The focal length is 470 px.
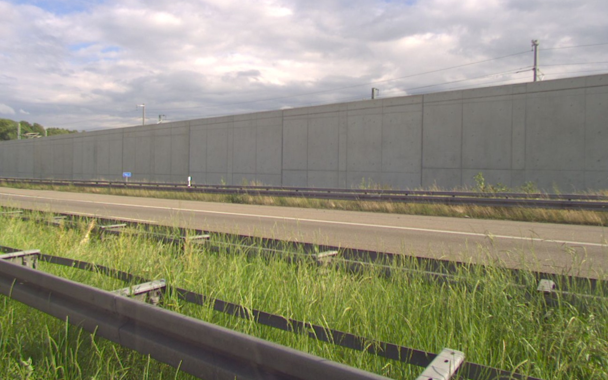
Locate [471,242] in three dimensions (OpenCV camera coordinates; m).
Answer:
(3.83, 1.16, 10.94)

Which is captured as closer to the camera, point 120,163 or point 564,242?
point 564,242

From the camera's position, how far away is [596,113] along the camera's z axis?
20.7 m

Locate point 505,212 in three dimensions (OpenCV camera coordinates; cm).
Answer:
(745, 81, 1770)

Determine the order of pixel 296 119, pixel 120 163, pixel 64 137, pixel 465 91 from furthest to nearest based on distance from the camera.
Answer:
1. pixel 64 137
2. pixel 120 163
3. pixel 296 119
4. pixel 465 91

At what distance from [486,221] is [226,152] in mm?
22289

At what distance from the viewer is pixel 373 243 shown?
10.7 meters

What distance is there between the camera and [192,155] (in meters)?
37.4

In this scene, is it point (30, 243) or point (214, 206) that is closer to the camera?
point (30, 243)

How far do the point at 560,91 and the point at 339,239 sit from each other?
52.0 ft

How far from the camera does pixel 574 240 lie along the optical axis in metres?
11.7

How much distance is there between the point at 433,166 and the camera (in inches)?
994

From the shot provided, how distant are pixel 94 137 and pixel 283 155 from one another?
999 inches

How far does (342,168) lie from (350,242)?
1825 cm

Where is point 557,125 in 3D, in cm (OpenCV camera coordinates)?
(1153, -288, 2167)

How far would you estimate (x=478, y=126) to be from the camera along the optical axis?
23.8 meters

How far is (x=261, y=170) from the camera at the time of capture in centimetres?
3279

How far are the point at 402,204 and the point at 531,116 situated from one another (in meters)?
8.00

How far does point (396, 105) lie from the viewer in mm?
26438

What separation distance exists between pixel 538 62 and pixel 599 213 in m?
30.2

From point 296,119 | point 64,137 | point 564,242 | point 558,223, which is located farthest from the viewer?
point 64,137

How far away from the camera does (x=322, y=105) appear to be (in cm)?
2937

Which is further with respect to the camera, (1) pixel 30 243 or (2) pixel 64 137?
(2) pixel 64 137
